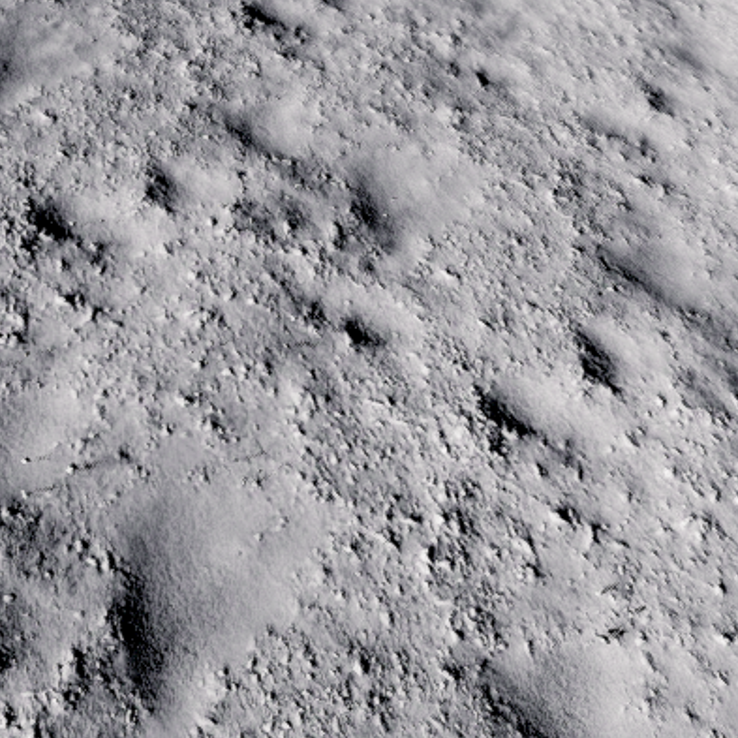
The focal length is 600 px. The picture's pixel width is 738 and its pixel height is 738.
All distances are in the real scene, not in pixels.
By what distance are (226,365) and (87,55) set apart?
4.23 metres

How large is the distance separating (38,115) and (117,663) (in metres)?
5.17

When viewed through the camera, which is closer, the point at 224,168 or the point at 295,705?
the point at 295,705

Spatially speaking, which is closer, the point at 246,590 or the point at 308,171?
the point at 246,590

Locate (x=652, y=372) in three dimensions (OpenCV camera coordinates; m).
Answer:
(2.36, 0.07, 5.38)

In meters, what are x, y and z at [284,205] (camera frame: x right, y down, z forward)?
(-0.82, -1.47, 5.77)

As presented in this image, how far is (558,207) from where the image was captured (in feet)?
21.2

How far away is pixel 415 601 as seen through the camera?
3885mm

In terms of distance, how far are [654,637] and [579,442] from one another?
1494mm

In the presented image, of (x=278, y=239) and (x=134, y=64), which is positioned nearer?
(x=278, y=239)

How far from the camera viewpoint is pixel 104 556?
3551mm

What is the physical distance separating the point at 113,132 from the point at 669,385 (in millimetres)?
5545

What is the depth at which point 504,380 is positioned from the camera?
5.07m

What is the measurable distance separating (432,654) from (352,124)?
5.28 meters

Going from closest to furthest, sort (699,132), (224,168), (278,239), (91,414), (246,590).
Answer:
(246,590), (91,414), (278,239), (224,168), (699,132)

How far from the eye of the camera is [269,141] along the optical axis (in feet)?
20.6

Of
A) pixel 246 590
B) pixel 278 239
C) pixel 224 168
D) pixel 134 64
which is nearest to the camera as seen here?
pixel 246 590

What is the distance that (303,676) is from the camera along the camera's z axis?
135 inches

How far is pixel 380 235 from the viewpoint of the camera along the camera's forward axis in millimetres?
5759

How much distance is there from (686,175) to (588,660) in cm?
539

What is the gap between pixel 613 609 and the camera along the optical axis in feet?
13.5

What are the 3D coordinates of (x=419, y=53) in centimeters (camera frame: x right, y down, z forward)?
(53, -362, 772)

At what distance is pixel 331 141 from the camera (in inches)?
254
